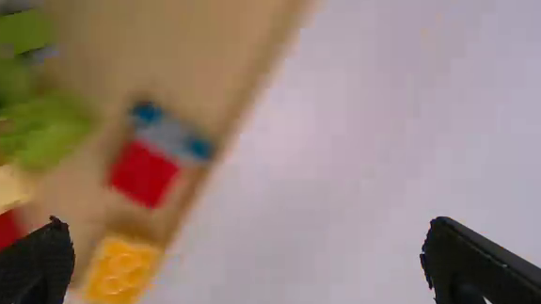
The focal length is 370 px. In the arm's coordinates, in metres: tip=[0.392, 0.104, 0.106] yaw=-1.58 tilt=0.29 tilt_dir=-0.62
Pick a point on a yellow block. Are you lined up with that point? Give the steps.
Yellow block: pixel (120, 272)
Going straight down, the gripper lands at: (212, 117)
Gap right in the image ~ -0.061 m
Gap up in the image ~ -0.100 m
Image right, in the arm's axes = (cos(yaw), sin(yaw)) = (cos(-1.58), sin(-1.58)) = (-0.009, -1.000)
Image up, in the arm's axes = (-sin(yaw), cos(yaw)) = (1.000, -0.009)
Move = gap right * image right + gap up * image up = -0.061 * (-0.009, -1.000) + (-0.100) * (1.000, -0.009) = (-0.099, 0.062) m
New position = tip + move = (0.392, 0.104) + (-0.099, 0.062) = (0.293, 0.166) m
Length of the move = sqrt((-0.099)**2 + 0.062**2) = 0.117 m
Lined up (within 0.02 m)? 0.117 >= 0.02, so no
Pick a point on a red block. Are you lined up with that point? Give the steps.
Red block: pixel (143, 172)
Going straight down, the gripper lands at: (212, 117)
Gap right in the image ~ -0.041 m
Gap up in the image ~ -0.028 m
Image right, in the arm's axes = (cos(yaw), sin(yaw)) = (cos(-1.58), sin(-1.58)) = (-0.009, -1.000)
Image up, in the arm's axes = (-sin(yaw), cos(yaw)) = (1.000, -0.009)
Move = gap right * image right + gap up * image up = -0.041 * (-0.009, -1.000) + (-0.028) * (1.000, -0.009) = (-0.028, 0.041) m
New position = tip + move = (0.392, 0.104) + (-0.028, 0.041) = (0.364, 0.145) m
Length of the move = sqrt((-0.028)**2 + 0.041**2) = 0.050 m
Lined up (within 0.02 m)? 0.050 >= 0.02, so no
